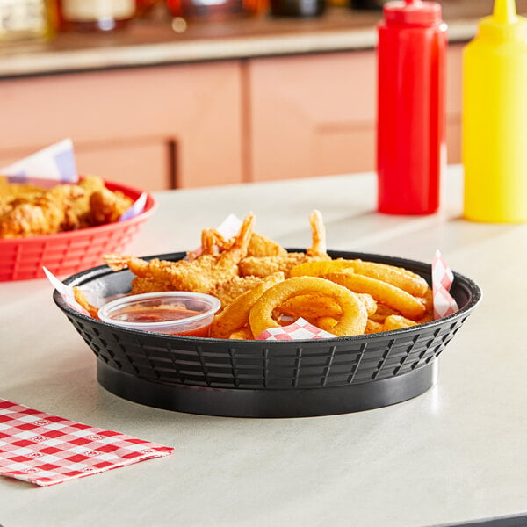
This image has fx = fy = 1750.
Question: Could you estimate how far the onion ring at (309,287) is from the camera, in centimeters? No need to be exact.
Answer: about 107 cm

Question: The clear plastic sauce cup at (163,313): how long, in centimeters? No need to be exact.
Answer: about 7 cm

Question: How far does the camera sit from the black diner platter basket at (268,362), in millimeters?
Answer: about 1024 mm

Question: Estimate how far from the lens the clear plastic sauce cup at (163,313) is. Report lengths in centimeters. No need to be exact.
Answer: about 111 cm

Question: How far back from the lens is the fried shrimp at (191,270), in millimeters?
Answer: about 1166 mm

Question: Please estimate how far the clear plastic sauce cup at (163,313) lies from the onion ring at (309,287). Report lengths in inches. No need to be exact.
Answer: about 4 in

